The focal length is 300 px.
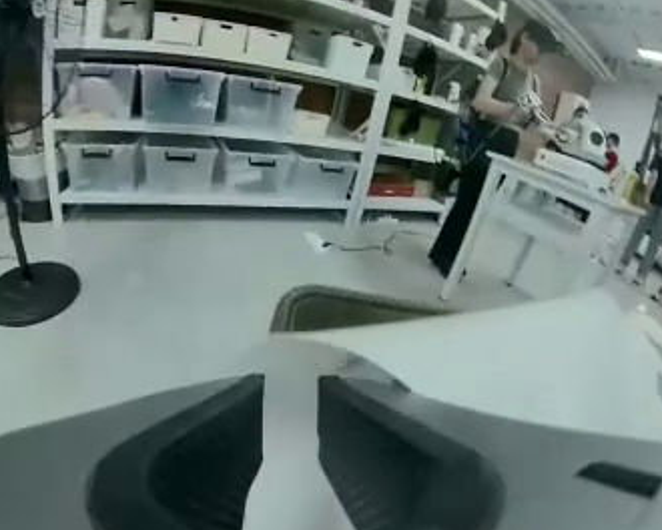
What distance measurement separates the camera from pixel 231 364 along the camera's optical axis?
1.03 metres

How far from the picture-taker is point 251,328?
1.20m

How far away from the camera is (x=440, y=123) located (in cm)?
230.6

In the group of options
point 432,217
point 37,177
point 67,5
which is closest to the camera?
point 67,5

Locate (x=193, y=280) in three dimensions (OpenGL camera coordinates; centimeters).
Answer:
(-63.8, -7.9, -133.1)

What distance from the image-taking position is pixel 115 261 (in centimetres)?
126.2

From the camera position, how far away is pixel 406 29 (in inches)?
65.40

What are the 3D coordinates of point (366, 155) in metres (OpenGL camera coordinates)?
(0.259, 0.765, -2.058)

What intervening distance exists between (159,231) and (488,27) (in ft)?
10.00

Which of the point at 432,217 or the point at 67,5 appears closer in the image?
the point at 67,5

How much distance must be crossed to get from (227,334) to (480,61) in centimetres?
266.6

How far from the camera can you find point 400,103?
2.17 metres

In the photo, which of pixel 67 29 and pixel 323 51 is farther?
pixel 323 51

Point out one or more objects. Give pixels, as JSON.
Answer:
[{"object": "standing fan", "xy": [13, 125]}]

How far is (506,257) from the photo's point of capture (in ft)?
7.94

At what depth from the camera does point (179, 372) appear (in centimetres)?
93.2

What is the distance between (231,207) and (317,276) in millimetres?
913

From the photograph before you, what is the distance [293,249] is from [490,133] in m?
1.29
